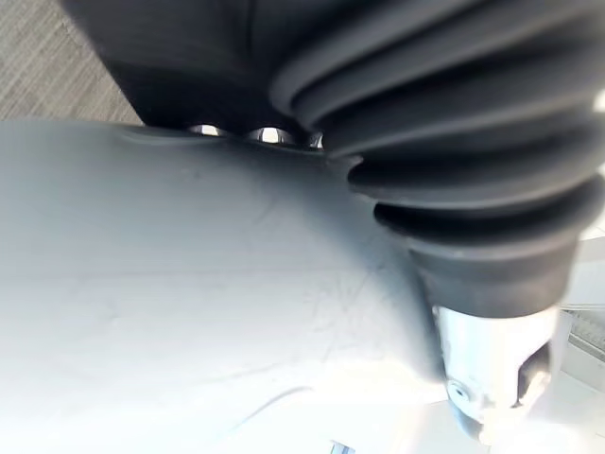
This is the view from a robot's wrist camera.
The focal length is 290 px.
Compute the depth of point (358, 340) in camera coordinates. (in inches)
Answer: 3.0 inches
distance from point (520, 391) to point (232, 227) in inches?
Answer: 3.6 inches
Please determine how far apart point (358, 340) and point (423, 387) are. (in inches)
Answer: 1.3 inches
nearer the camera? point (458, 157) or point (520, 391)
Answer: point (458, 157)
